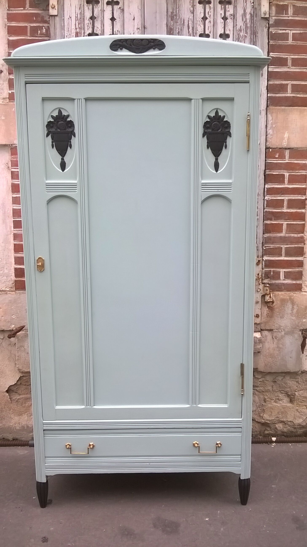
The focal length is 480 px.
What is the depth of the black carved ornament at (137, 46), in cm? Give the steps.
Opposite edges: (109, 45), (165, 45)
Actual size ≈ 22.7 cm
Apparent size = 165 − 109 = 56 px
Depth = focal length × actual size ÷ apparent size = 480 × 22.7 ÷ 56 = 194.6 cm
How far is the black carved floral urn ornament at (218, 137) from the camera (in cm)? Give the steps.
Opposite edges: (217, 109), (216, 172)
Actual size ≈ 26.4 cm
Apparent size = √((217 − 216)² + (172 − 109)²) = 63 px
Depth = focal length × actual size ÷ apparent size = 480 × 26.4 ÷ 63 = 201.1 cm
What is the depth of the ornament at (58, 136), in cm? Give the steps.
Opposite edges: (59, 108), (63, 171)
Actual size ≈ 26.4 cm
Apparent size = √((63 − 59)² + (171 − 108)²) = 63 px
Depth = focal length × actual size ÷ apparent size = 480 × 26.4 ÷ 63 = 201.1 cm
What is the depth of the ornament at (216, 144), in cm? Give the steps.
Opposite edges: (217, 109), (215, 172)
Actual size ≈ 26.3 cm
Apparent size = √((217 − 215)² + (172 − 109)²) = 63 px
Depth = focal length × actual size ÷ apparent size = 480 × 26.3 ÷ 63 = 200.4 cm
